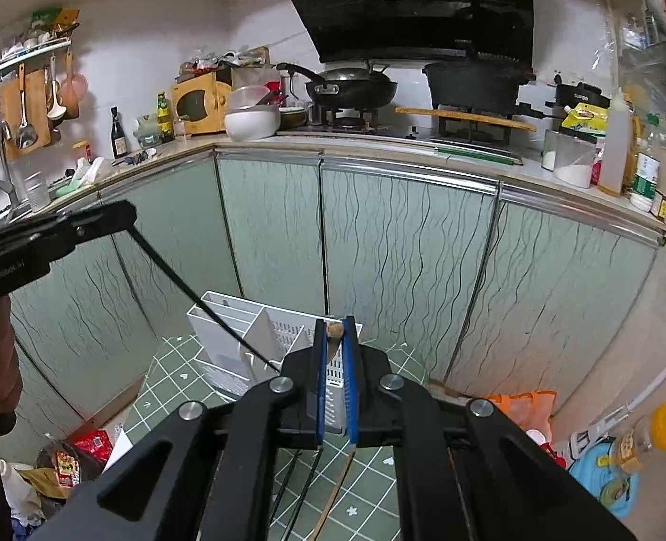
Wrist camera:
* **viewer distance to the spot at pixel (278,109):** 32.9 inches.
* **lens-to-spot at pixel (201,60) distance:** 38.2 inches.
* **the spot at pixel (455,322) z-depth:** 28.9 inches.
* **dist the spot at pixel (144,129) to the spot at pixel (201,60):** 16.9 inches.
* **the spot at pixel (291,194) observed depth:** 32.8 inches.
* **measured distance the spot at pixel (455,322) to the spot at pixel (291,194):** 23.4 inches.
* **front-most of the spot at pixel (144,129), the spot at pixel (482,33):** The spot at pixel (482,33).
